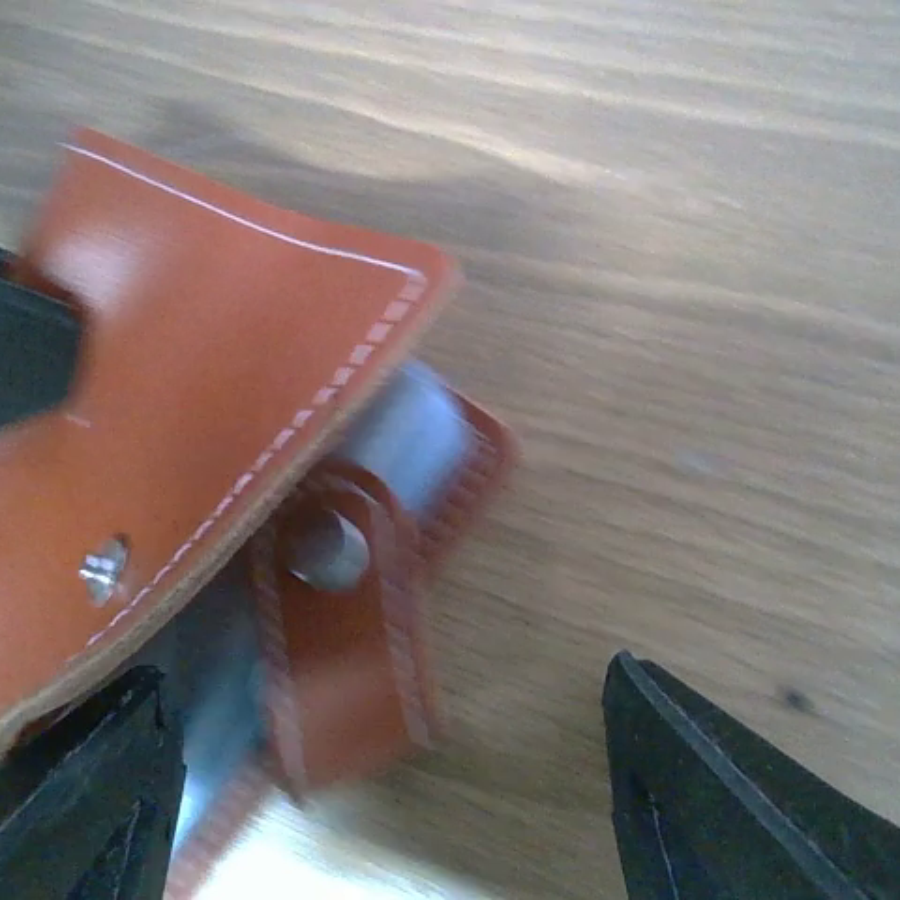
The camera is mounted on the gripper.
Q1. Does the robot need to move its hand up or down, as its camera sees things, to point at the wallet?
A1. Up.

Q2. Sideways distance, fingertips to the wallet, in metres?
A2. 0.016m to the left.

